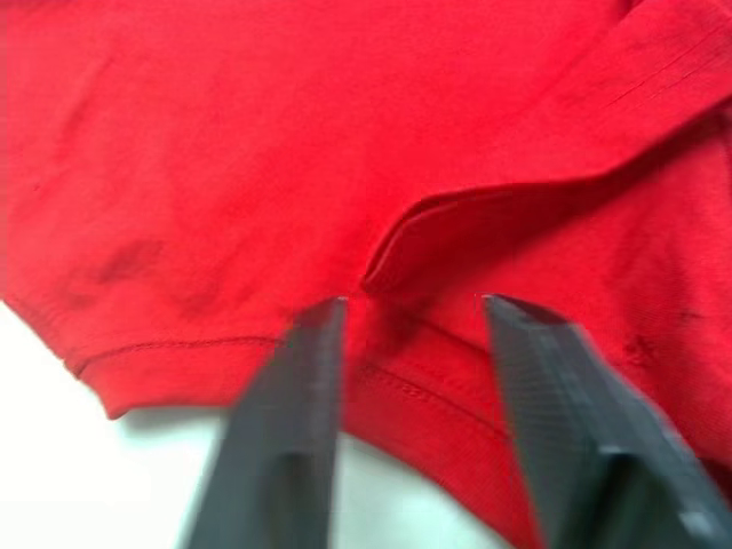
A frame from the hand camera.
how far away is the spot at <81, 169> from the camera in this shot
Answer in a sentence. -> The camera is separated from the spot at <81, 169> by 15.3cm.
I'm trying to figure out how much farther back the spot at <316, 142> is than the spot at <487, 430>. Any idea? Answer in a sentence. -> Along the viewing axis, the spot at <316, 142> lies beyond the spot at <487, 430> by 3.8cm.
In this picture, how far from the camera is the spot at <211, 253>? Answer in a sentence. -> As far as I can tell, the spot at <211, 253> is 12.8cm from the camera.
Please report the distance between the lens and the spot at <138, 447>. Answer in a sentence. -> The camera is separated from the spot at <138, 447> by 11.8cm.
Please verify whether the lens is less than 20cm from the spot at <344, 164>. True or false? -> True
Please tell me the depth of the spot at <151, 407> as seen from the camera. Answer in a sentence. -> The spot at <151, 407> appears at a camera distance of 11.6cm.
How far does the spot at <487, 430> sit from the spot at <138, 447>? Answer in a sentence. -> The spot at <138, 447> and the spot at <487, 430> sit about 9.0cm from each other.
